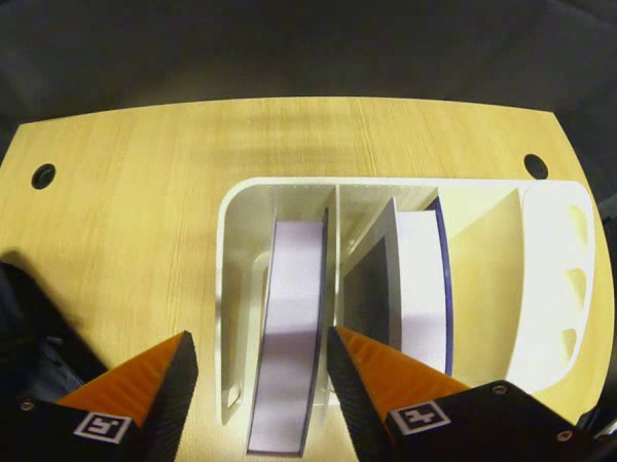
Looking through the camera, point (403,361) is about 0.12 meters away.
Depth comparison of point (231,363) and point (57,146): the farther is point (57,146).
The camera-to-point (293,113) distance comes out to 0.48 meters.
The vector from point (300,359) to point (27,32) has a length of 0.48 meters.
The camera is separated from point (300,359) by 0.17 meters.
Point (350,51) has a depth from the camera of 0.35 meters.
